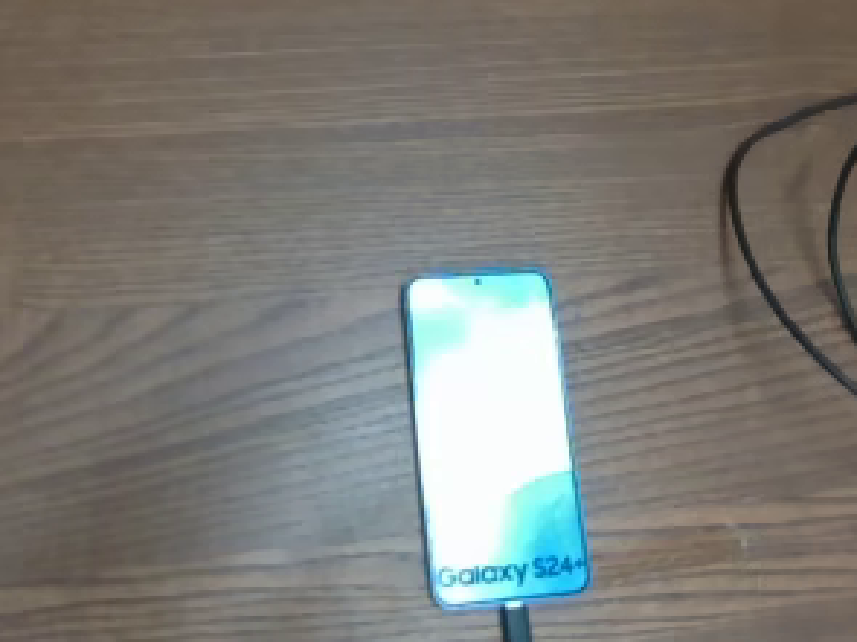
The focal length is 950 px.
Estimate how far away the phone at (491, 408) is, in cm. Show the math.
True size ~ 15.6 cm
Edges: (478, 273), (511, 600)
Size in the image = sqrt((511 - 478)**2 + (600 - 273)**2) = 329 px
Distance from the camera = focal length * true size / size in the image = 950 * 15.6 / 329 = 45.0 cm
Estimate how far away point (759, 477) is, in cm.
47.6
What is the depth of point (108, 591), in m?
0.418
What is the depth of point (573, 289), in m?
0.490
